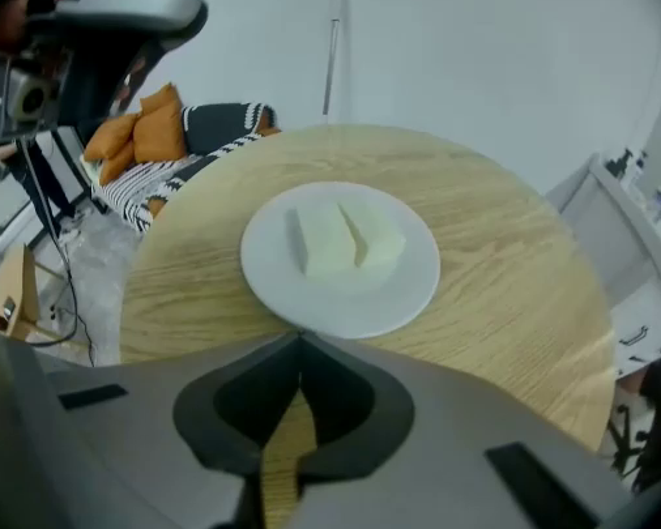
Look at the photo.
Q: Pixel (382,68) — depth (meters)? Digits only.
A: 0.460
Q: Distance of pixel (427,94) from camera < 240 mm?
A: No
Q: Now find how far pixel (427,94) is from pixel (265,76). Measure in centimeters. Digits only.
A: 65.2
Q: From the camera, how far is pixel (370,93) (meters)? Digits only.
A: 0.541
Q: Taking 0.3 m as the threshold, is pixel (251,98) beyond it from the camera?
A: Yes
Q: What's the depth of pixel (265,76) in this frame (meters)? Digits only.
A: 0.581
